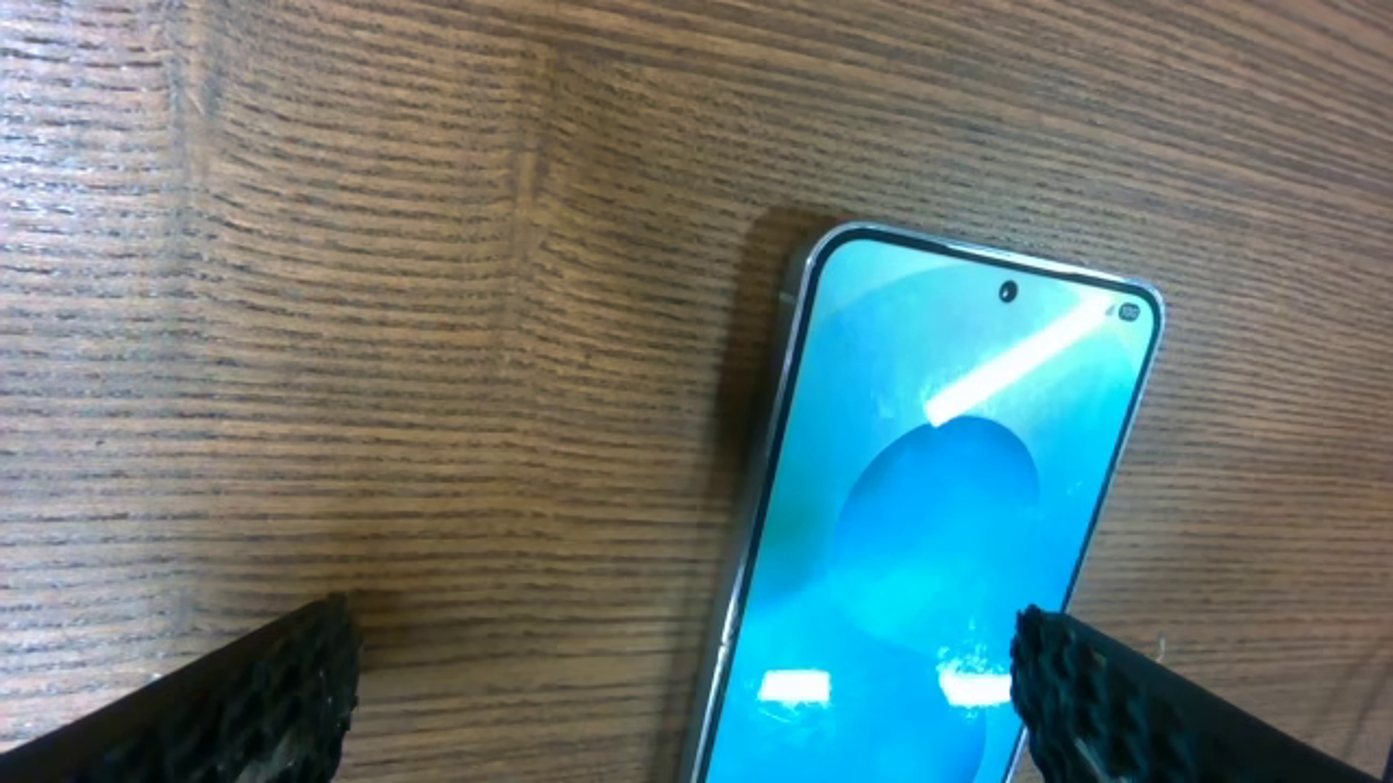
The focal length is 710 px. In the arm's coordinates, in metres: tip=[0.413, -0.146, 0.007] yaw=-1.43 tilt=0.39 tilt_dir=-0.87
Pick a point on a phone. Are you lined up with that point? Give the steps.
Phone: at (965, 351)
Where the gripper would land: (653, 578)
Gap right in the image ≈ 0.048 m
Gap up in the image ≈ 0.036 m
Image right, in the arm's axes = (cos(yaw), sin(yaw)) = (cos(-1.43), sin(-1.43)) = (0.140, -0.990)
Image up, in the arm's axes = (-sin(yaw), cos(yaw)) = (0.990, 0.140)
Move = gap right × image right + gap up × image up = 0.048 × (0.140, -0.990) + 0.036 × (0.990, 0.140) = (0.042, -0.042) m
Target = tip + move = (0.413, -0.146) + (0.042, -0.042) = (0.455, -0.188) m
Length of the move = √(0.042² + (-0.042)²) = 0.059 m
Lined up (within 0.02 m)? 0.059 ≥ 0.02, so no
